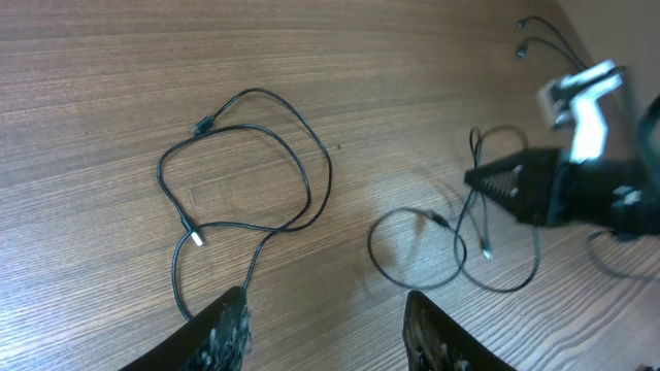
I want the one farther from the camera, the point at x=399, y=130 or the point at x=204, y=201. The point at x=399, y=130.
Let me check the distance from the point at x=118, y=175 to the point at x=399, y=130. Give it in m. 0.342m.
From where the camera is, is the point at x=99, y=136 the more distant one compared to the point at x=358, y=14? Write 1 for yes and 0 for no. 0
